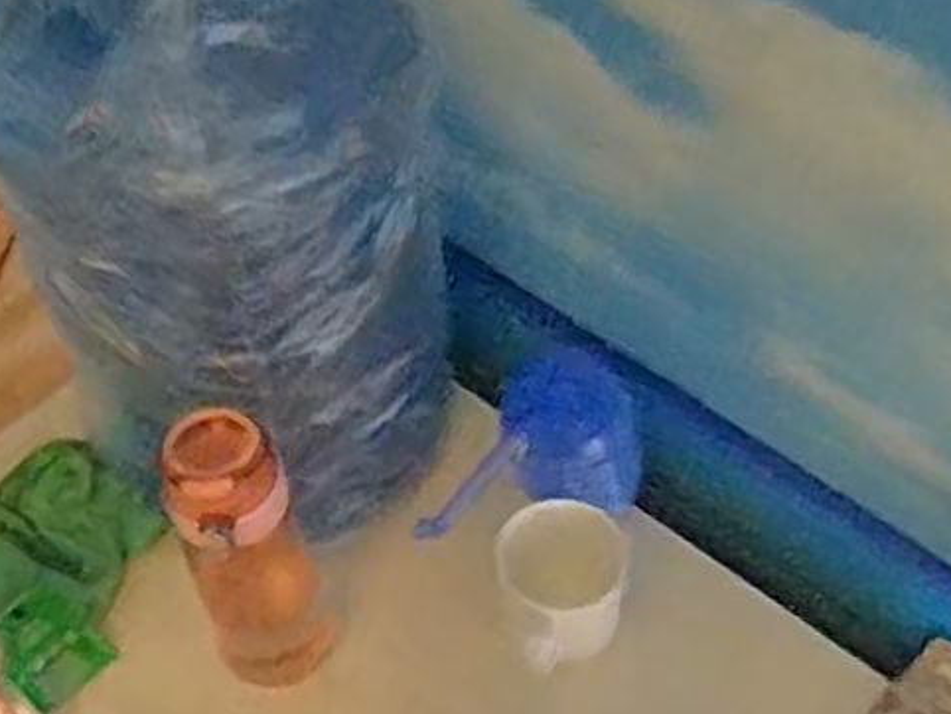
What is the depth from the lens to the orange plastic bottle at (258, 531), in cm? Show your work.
Edge pixels: (195, 409), (294, 684)
Physical span parallel to the image plane ≈ 18.0 cm
Apparent span = √((294 − 195)² + (684 − 409)²) = 292 px
Focal length ≈ 1240 px
Depth = focal length × physical span / apparent span = 1240 × 18.0 / 292 = 76.4 cm
